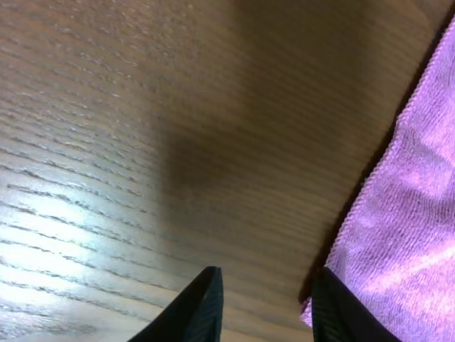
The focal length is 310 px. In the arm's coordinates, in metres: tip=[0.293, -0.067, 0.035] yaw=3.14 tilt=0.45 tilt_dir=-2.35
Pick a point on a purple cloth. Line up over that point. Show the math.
Purple cloth: pixel (447, 258)
Where the gripper would land: (229, 233)
Gap right in the picture ≈ 0.131 m
Gap up in the picture ≈ -0.028 m
Picture right, in the arm's axes = (cos(yaw), sin(yaw)) = (cos(3.14), sin(3.14)) = (-1.000, 0.002)
Picture up, in the arm's axes = (-sin(yaw), cos(yaw)) = (-0.002, -1.000)
Move = gap right × picture right + gap up × picture up = 0.131 × (-1.000, 0.002) + (-0.028) × (-0.002, -1.000) = (-0.131, 0.028) m
New position = tip + move = (0.293, -0.067) + (-0.131, 0.028) = (0.162, -0.039) m
Length of the move = √((-0.131)² + 0.028²) = 0.134 m
Lined up before the move (within 0.02 m)? 0.134 ≥ 0.02, so no
